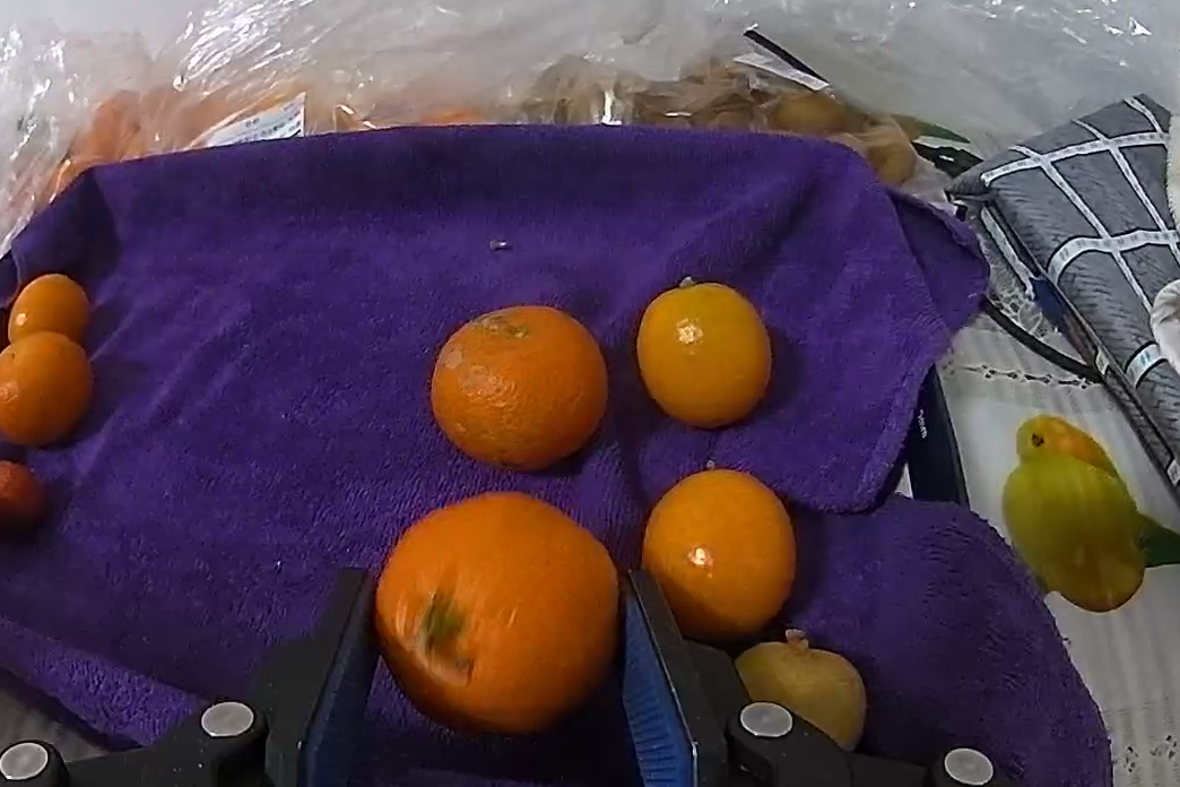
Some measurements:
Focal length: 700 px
Prompt: how wide the large mandarin is?
Response: about 0.037 meters

Prompt: Which has the larger depth value, the yellowish fruit seen at 805,688 or the dark red fruit seen at 8,498?
Response: the dark red fruit

Prompt: Find the depth of the purple towel.
Response: about 0.239 meters

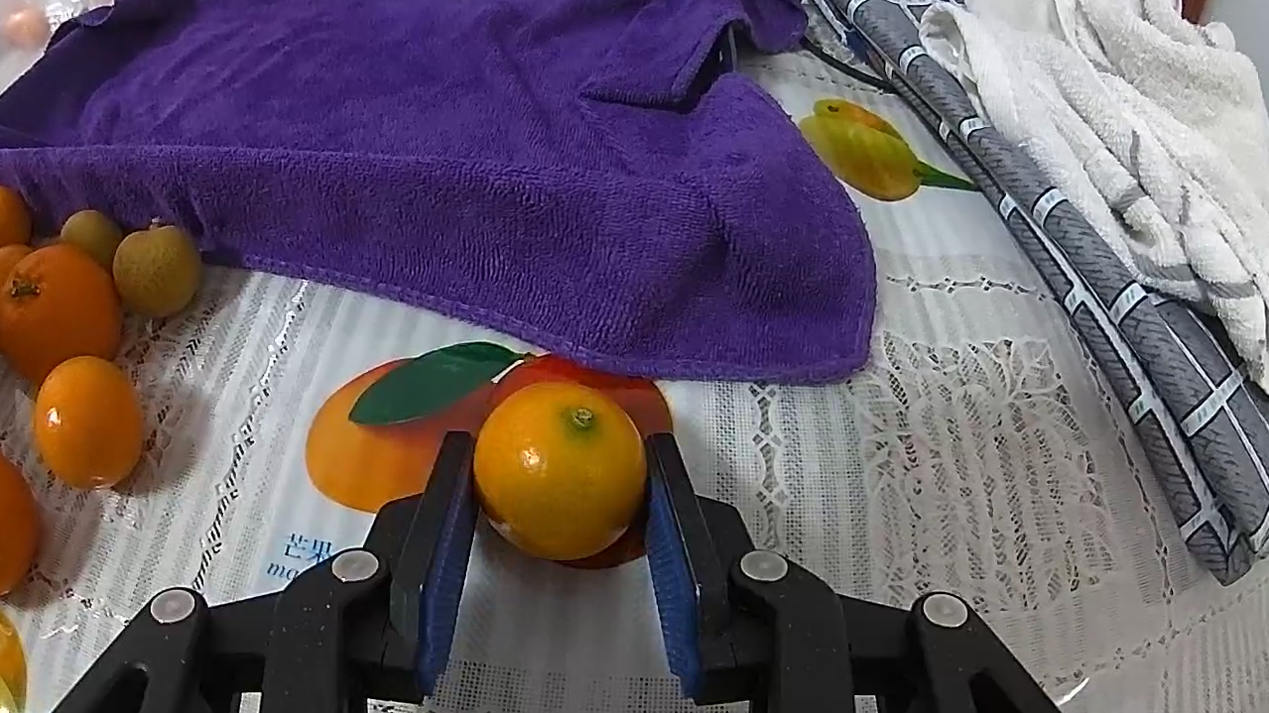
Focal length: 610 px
Prompt: how wide the tangerine is?
Response: about 0.030 meters

Prompt: Find the depth of the tangerine.
Response: about 0.098 meters

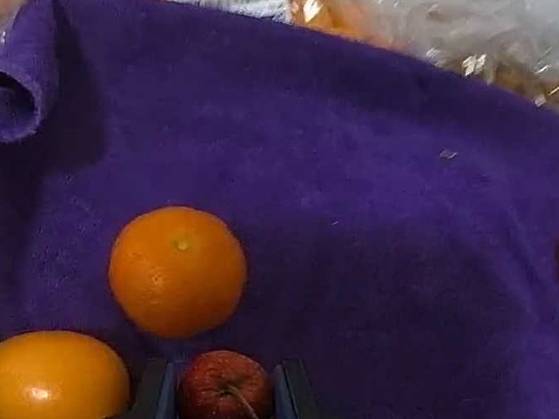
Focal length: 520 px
Prompt: how wide the round orange is?
Response: about 0.040 meters

Prompt: Find the depth of the round orange.
Response: about 0.141 meters

